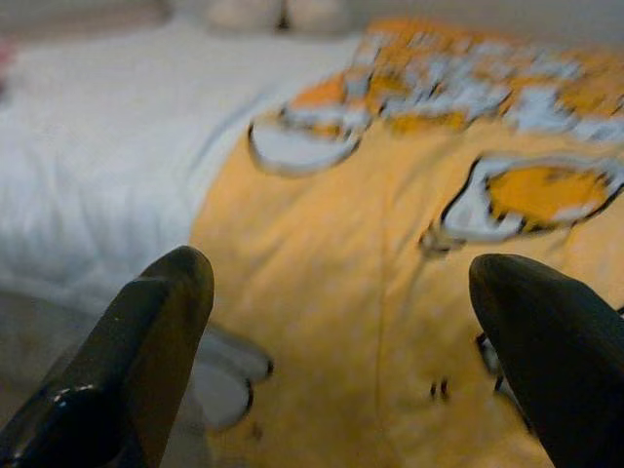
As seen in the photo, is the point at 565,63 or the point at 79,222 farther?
the point at 565,63

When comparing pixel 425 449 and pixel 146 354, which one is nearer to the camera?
pixel 146 354

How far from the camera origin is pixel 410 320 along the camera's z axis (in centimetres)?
34.0

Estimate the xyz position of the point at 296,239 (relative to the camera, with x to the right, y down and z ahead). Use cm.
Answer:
(-1.2, 0.7, 37.3)

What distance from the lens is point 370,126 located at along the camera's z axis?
527 millimetres

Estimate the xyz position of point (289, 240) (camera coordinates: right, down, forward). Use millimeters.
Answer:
(-20, 8, 375)

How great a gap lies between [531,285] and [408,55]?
1006mm

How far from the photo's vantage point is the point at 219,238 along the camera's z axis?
15.41 inches

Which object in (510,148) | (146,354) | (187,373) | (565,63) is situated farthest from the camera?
(565,63)

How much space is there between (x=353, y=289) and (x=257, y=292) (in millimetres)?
88

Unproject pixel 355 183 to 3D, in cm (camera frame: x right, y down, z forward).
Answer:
(4.7, -5.0, 40.9)

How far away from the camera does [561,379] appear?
70mm

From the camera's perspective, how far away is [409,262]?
13.65 inches

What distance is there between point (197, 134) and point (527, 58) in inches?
34.86

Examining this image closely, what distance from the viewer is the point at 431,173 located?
423 mm

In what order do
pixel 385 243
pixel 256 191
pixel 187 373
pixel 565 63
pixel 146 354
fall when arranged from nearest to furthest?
pixel 146 354 < pixel 187 373 < pixel 385 243 < pixel 256 191 < pixel 565 63

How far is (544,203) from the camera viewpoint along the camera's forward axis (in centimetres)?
38.8

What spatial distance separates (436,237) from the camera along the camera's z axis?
355 mm

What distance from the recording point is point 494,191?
0.403 m

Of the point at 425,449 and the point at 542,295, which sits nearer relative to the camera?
the point at 542,295

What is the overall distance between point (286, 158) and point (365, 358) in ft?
0.761

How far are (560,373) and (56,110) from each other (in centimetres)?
72.3
